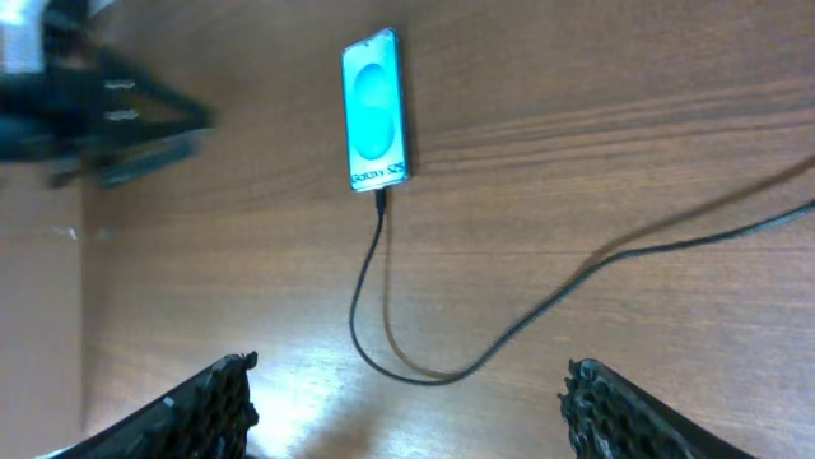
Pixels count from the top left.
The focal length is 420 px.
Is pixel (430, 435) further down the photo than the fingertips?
Yes.
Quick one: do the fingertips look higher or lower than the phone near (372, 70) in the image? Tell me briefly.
The fingertips are lower in the image.
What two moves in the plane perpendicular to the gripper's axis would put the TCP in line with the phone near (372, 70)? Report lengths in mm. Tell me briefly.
The gripper should go 33 millimetres left and 43 millimetres up.
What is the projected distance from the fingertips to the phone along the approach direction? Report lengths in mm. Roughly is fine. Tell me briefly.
362 millimetres more.
